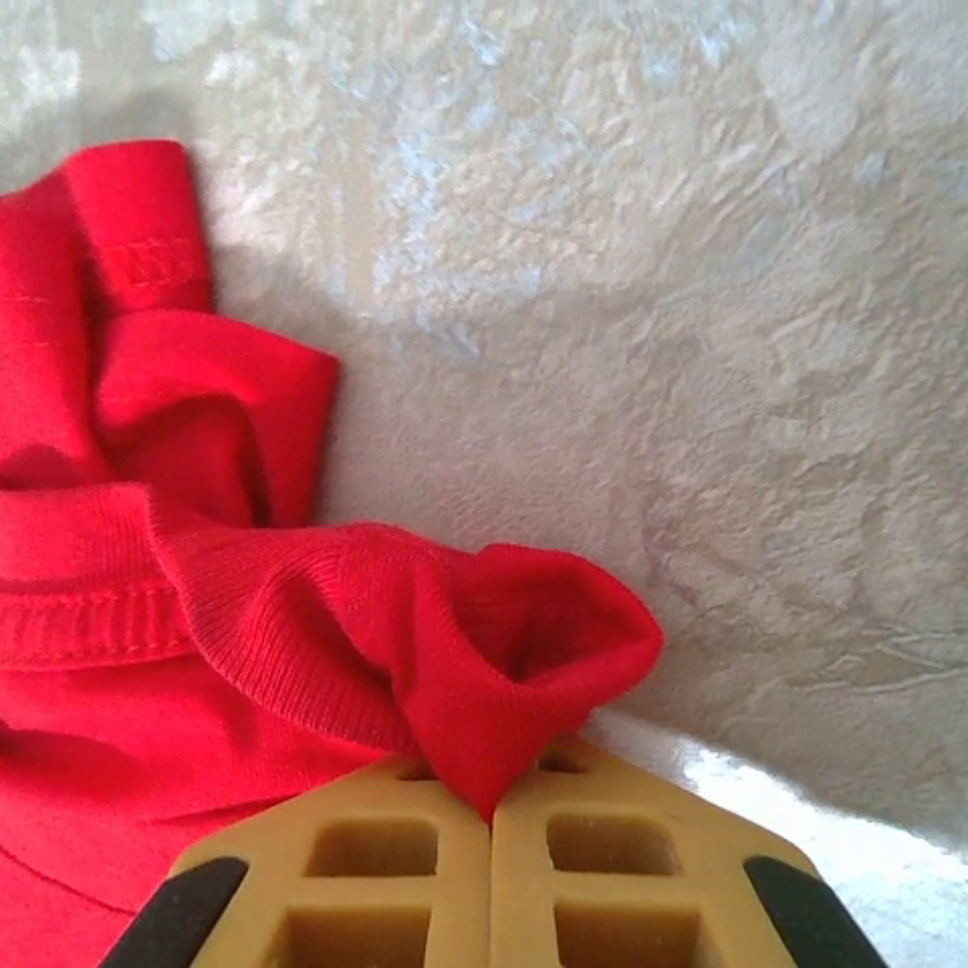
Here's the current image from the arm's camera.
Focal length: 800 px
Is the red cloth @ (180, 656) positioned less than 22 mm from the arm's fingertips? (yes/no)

No.

